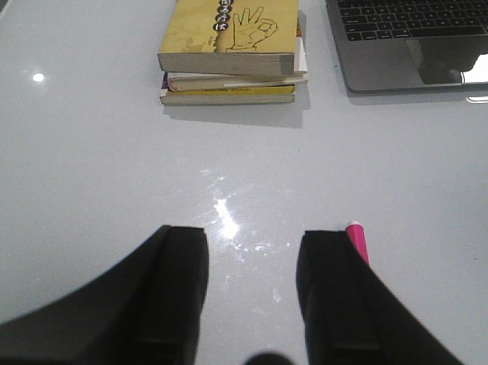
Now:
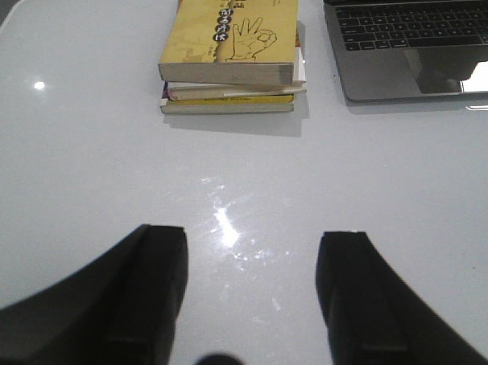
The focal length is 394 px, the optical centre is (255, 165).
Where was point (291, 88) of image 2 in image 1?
[292, 79]
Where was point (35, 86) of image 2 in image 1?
[34, 78]
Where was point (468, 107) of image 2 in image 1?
[468, 98]
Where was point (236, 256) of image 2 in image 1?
[237, 247]
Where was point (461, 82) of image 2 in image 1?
[462, 73]
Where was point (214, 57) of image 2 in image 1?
[214, 47]
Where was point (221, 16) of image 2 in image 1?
[221, 5]
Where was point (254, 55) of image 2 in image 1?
[254, 45]
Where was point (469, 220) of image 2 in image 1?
[469, 211]
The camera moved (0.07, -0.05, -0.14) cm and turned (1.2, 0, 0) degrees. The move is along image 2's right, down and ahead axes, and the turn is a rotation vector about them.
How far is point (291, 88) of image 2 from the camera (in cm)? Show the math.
In image 1: (292, 79)
Lens distortion: small
With the camera's turn undone = (292, 79) rotated by (-1.2, 0, 0) degrees = (292, 88)
Parallax in x = 292 − 291 = 1 px, too small to triangulate
Estimated depth ≈ 44.7 cm
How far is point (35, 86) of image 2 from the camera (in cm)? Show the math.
In image 1: (34, 78)
Lens distortion: small
With the camera's turn undone = (34, 78) rotated by (-1.2, 0, 0) degrees = (35, 87)
Parallax in y = 87 − 86 = 1 px, too small to triangulate
Estimated depth ≈ 49.9 cm
